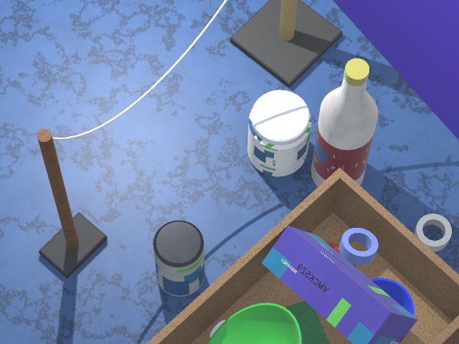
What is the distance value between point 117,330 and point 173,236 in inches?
6.71

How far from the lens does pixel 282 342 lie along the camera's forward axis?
5.628 ft

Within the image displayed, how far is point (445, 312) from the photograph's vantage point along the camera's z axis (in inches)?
72.08

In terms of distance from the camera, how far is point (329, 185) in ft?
5.87

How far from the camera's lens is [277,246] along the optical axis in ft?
5.66

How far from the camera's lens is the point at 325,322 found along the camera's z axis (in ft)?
6.01

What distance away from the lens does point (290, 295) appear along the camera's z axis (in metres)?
1.85

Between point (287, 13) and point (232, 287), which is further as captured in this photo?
point (287, 13)

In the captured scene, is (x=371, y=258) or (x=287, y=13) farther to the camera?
(x=287, y=13)

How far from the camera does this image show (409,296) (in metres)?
1.76

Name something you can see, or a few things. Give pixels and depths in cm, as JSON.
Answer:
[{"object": "box", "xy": [338, 289], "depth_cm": 167.2}]

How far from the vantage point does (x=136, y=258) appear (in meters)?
1.87

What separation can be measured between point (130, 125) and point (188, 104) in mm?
90

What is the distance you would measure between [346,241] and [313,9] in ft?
1.35

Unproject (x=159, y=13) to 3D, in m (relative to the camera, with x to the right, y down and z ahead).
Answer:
(-0.106, -0.239, 2.038)

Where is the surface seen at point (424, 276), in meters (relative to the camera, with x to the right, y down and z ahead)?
(0.260, 0.140, 1.801)

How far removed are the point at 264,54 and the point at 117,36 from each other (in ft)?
0.73

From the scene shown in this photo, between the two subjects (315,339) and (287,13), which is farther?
(287,13)
